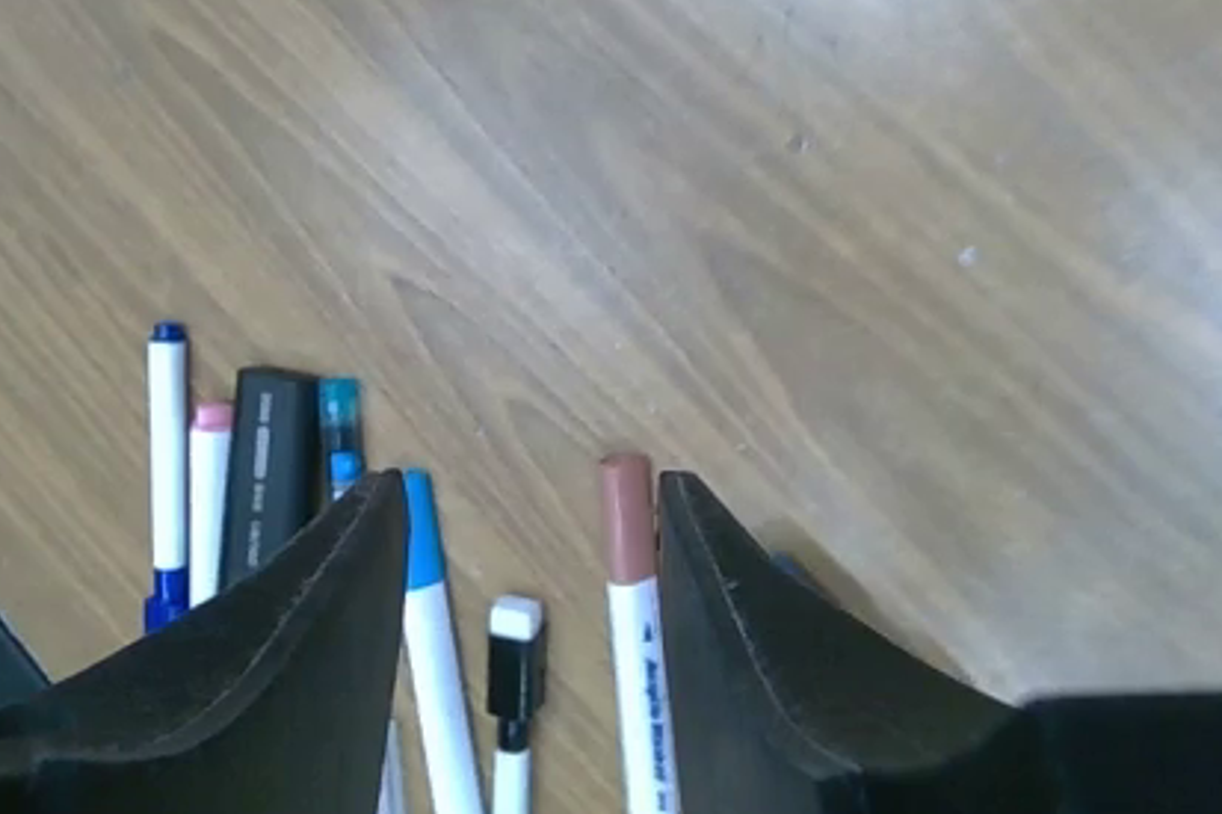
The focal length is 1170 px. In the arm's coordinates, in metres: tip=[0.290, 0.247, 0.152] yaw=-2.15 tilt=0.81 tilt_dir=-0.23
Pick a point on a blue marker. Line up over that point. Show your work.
Blue marker: at (445, 723)
Going straight down, the gripper lands at: (748, 358)
Offset right in the picture ≈ -0.080 m
Offset up in the picture ≈ -0.101 m
Picture right, in the arm's axes = (cos(yaw), sin(yaw)) = (cos(-2.15), sin(-2.15)) = (-0.547, -0.837)
Picture up, in the arm's axes = (-sin(yaw), cos(yaw)) = (0.837, -0.547)
Move = offset right × picture right + offset up × picture up = -0.080 × (-0.547, -0.837) + (-0.101) × (0.837, -0.547) = (-0.041, 0.122) m
New position = tip + move = (0.290, 0.247) + (-0.041, 0.122) = (0.249, 0.369) m
Length of the move = √((-0.041)² + 0.122²) = 0.129 m
Lined up already (within 0.02 m)? 0.129 ≥ 0.02, so no
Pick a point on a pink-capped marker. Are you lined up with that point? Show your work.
Pink-capped marker: at (208, 442)
Going straight down, the gripper lands at: (748, 358)
Offset right in the picture ≈ -0.150 m
Offset up in the picture ≈ -0.028 m
Picture right, in the arm's axes = (cos(yaw), sin(yaw)) = (cos(-2.15), sin(-2.15)) = (-0.547, -0.837)
Picture up, in the arm's axes = (-sin(yaw), cos(yaw)) = (0.837, -0.547)
Move = offset right × picture right + offset up × picture up = -0.150 × (-0.547, -0.837) + (-0.028) × (0.837, -0.547) = (0.059, 0.141) m
New position = tip + move = (0.290, 0.247) + (0.059, 0.141) = (0.349, 0.388) m
Length of the move = √(0.059² + 0.141²) = 0.153 m
Lined up (within 0.02 m)? 0.153 ≥ 0.02, so no
